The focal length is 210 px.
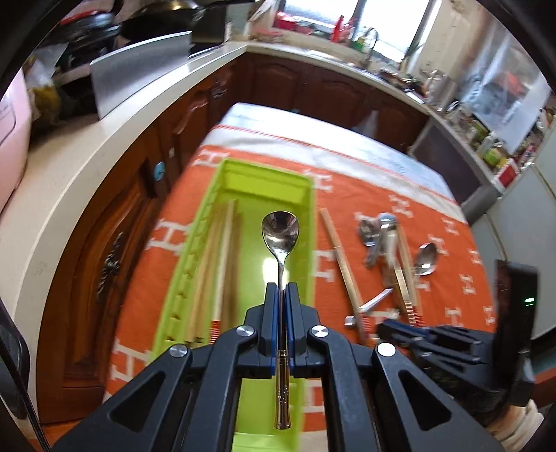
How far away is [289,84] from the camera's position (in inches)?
34.82

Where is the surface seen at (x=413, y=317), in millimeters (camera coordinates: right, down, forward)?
(177, 106, 222)

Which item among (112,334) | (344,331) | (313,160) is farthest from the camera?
(313,160)

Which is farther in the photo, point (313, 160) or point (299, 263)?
point (313, 160)

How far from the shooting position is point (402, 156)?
509 millimetres

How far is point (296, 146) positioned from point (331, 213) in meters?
0.17

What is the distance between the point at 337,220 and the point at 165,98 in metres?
0.34

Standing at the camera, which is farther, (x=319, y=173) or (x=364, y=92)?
(x=364, y=92)

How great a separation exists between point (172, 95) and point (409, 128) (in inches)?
50.44

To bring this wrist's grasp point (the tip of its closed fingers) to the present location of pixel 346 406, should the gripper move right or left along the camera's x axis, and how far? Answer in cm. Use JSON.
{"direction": "right", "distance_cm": 2.0}

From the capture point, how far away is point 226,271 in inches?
8.43

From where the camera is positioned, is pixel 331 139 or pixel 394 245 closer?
pixel 394 245

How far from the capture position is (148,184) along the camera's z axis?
34.5 centimetres

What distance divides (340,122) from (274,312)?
1223 mm

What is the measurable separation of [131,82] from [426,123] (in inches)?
54.61

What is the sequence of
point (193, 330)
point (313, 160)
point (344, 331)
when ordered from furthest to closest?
1. point (313, 160)
2. point (344, 331)
3. point (193, 330)

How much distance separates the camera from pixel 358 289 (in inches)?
9.48

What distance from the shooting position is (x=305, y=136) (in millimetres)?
414

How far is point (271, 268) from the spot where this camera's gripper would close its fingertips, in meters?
0.10

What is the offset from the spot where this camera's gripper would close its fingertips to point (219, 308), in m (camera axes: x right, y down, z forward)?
(-0.054, 0.034, 0.060)

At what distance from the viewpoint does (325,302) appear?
0.735ft

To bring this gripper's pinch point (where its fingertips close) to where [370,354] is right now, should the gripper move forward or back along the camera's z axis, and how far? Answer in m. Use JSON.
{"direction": "back", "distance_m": 0.065}

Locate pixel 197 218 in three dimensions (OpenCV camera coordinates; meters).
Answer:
(-0.075, -0.017, 0.193)

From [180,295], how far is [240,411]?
122mm

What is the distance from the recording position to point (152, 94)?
0.777 ft

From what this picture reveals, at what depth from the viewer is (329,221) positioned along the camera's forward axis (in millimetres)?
291

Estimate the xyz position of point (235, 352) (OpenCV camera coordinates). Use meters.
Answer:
(-0.015, 0.041, 0.066)
